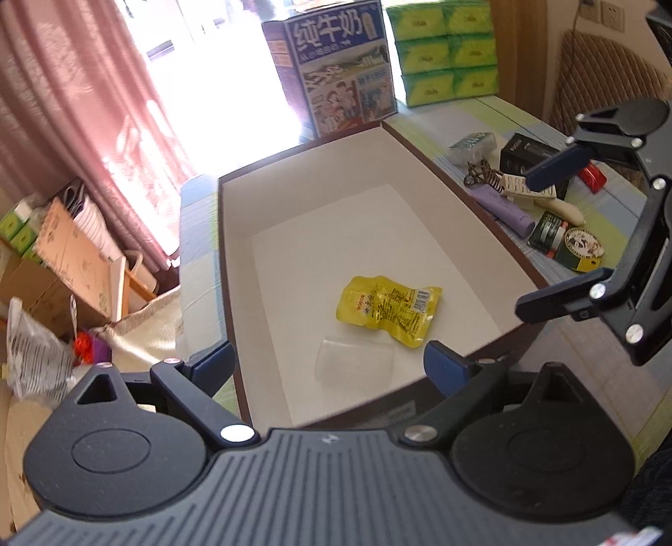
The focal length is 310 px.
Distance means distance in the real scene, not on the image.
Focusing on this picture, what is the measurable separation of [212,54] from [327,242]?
4.616 ft

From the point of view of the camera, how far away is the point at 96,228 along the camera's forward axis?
1.100 m

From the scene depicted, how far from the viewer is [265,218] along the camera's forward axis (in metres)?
0.462

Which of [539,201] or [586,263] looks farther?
[539,201]

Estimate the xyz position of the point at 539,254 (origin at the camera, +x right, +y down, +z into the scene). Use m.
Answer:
(0.278, -0.016, 0.344)

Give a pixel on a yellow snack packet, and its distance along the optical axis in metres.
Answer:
(389, 310), 0.329 metres

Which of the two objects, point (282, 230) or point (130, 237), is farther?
point (130, 237)

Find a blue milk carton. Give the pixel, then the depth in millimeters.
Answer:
(340, 67), 500 millimeters

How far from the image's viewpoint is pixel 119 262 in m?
1.121

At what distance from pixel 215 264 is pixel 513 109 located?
2.355 ft

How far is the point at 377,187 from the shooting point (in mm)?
484

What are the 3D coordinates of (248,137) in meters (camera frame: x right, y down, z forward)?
(-0.443, -0.702, 1.575)

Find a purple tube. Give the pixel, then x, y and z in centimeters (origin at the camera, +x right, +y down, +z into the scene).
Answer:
(502, 207), at (24.1, -8.2, 38.2)

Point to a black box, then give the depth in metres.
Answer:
(525,153), 0.405 metres

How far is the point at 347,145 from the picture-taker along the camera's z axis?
16.45 inches

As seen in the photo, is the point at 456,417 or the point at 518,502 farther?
the point at 456,417

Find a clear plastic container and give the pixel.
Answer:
(355, 368)

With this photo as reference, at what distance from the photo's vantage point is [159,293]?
1496 millimetres

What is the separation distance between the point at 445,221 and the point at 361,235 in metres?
0.124

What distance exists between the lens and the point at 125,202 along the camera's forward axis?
4.265 feet

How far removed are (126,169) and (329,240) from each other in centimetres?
133.6

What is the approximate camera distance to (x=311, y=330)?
1.159 ft

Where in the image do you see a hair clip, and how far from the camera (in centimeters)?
(479, 171), 44.4 centimeters
